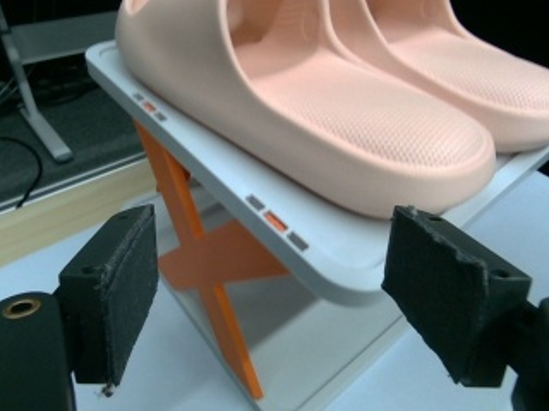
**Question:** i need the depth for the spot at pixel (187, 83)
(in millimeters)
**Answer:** 193 mm

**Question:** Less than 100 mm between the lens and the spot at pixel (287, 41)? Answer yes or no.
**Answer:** no

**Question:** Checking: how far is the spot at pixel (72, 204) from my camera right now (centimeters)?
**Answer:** 40.1 cm

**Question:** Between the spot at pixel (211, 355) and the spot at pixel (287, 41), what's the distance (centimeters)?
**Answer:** 23.2 cm

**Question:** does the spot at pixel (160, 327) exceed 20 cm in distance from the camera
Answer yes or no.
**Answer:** yes

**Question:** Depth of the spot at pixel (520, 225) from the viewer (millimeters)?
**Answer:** 448 mm

